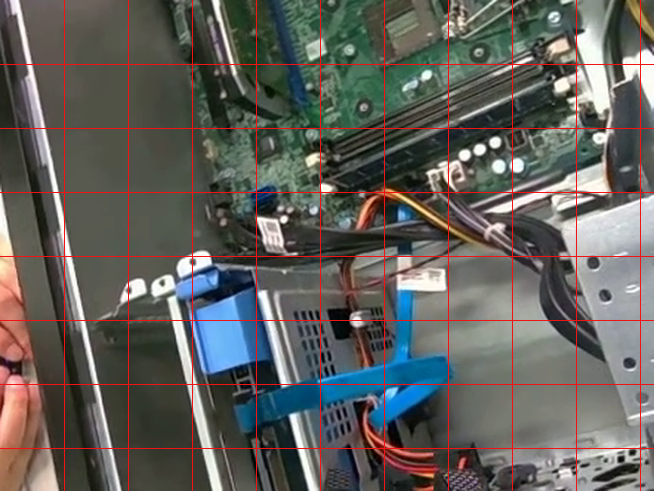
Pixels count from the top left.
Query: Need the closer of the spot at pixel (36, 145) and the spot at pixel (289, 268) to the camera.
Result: The spot at pixel (36, 145)
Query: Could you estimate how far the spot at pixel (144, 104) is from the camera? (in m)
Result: 0.375 metres
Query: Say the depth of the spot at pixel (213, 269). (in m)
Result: 0.239 metres
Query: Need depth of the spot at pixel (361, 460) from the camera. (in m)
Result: 0.260 metres
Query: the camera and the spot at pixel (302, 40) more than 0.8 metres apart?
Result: Nope
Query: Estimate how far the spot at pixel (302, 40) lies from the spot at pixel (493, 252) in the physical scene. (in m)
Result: 0.187 metres
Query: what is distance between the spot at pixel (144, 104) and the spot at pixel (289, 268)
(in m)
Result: 0.147 metres
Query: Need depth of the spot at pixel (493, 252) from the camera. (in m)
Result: 0.342 metres
